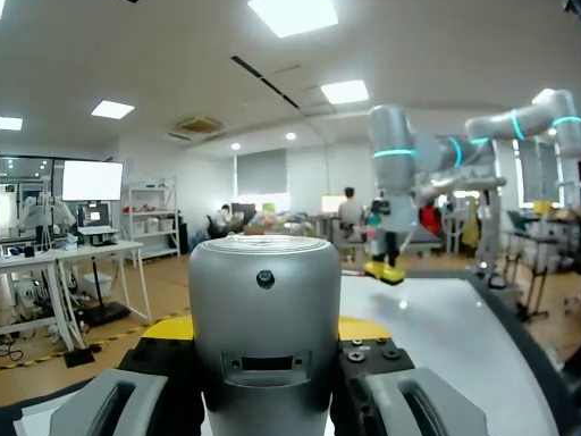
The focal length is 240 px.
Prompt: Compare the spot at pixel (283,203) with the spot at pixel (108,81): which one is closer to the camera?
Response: The closer one is the spot at pixel (108,81).

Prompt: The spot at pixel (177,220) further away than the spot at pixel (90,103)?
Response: yes

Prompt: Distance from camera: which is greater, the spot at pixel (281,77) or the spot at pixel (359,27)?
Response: The spot at pixel (281,77) is further away.

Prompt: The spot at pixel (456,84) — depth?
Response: Close to 2.40 m.

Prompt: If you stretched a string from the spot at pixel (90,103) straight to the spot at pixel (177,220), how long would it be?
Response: It comes to 3.09 m.

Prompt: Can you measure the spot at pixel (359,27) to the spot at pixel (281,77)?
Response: 1.27 m or so.

